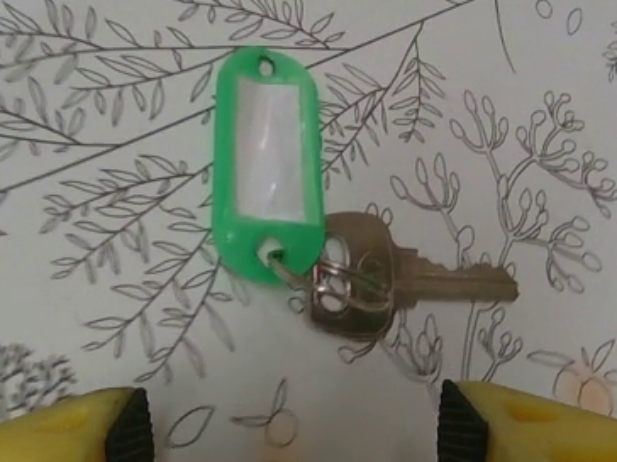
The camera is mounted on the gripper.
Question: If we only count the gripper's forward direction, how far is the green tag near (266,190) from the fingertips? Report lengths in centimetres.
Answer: 4.5 cm

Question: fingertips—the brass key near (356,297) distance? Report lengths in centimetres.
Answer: 3.7 cm

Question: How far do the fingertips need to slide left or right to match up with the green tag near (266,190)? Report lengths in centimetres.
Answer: 0.5 cm to the left

